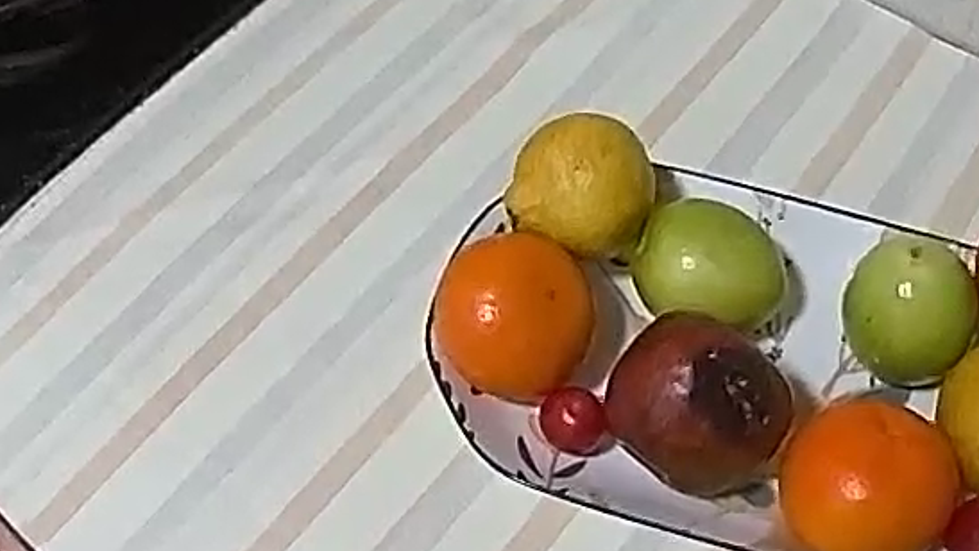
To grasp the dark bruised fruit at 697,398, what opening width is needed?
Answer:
Roughly 6.4 centimeters
